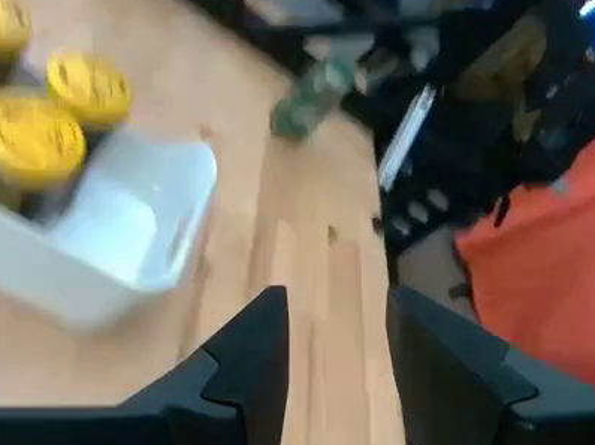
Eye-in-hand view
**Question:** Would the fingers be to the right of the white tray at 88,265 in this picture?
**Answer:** yes

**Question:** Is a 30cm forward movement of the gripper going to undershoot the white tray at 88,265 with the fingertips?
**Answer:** no

